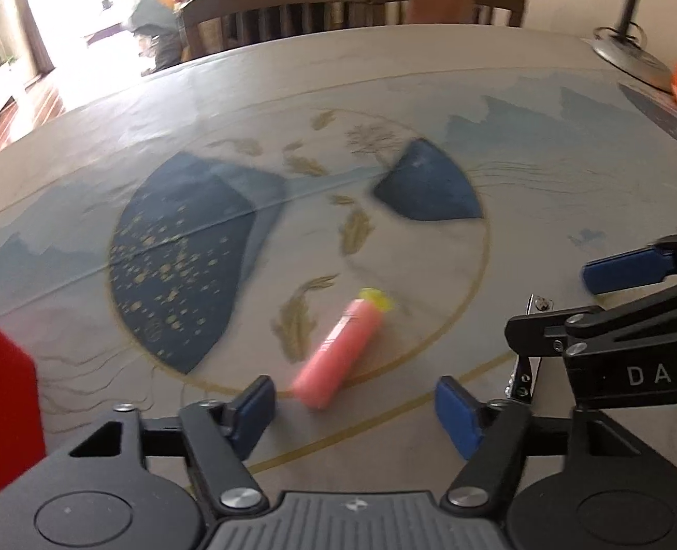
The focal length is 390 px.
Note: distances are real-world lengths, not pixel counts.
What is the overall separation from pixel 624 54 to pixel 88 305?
798 mm

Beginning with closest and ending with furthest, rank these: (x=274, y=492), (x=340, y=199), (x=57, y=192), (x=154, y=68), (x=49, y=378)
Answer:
(x=274, y=492) → (x=49, y=378) → (x=340, y=199) → (x=57, y=192) → (x=154, y=68)

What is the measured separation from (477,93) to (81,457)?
40.0 centimetres

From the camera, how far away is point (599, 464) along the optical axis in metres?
0.056

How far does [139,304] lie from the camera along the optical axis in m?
0.197

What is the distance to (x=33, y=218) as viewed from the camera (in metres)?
0.253

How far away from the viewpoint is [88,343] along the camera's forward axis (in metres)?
0.182

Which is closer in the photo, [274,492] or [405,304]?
[274,492]

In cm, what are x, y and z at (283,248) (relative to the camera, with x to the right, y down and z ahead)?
(-3.1, -1.5, 21.7)

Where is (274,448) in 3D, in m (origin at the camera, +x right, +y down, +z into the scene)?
(-0.027, 0.072, 0.149)

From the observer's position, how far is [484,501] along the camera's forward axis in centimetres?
5.4

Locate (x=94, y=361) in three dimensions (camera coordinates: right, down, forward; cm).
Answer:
(-13.1, 4.5, 17.5)

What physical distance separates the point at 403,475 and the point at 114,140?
362mm

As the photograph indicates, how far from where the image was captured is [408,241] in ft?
0.712

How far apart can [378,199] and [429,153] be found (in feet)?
0.216

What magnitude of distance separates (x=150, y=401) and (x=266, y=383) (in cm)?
7.0

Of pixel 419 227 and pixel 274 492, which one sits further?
pixel 419 227

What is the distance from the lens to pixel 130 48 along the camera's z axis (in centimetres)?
233.4

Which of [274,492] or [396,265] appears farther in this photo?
[396,265]

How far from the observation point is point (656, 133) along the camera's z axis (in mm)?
324

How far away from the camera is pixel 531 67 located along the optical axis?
1.310ft

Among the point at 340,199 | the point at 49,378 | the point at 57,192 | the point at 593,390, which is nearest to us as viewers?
the point at 593,390

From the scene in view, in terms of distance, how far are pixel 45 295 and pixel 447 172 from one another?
0.286 meters
